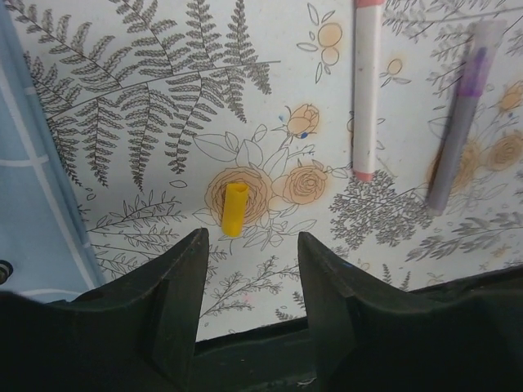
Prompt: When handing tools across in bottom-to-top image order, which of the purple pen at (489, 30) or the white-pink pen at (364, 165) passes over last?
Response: The purple pen.

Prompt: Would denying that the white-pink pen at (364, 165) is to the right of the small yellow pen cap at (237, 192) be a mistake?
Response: Yes.

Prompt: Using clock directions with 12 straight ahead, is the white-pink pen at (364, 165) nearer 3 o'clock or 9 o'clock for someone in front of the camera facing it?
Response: 9 o'clock.

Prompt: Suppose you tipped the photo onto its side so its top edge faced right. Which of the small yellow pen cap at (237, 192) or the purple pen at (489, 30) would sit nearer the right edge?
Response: The purple pen.

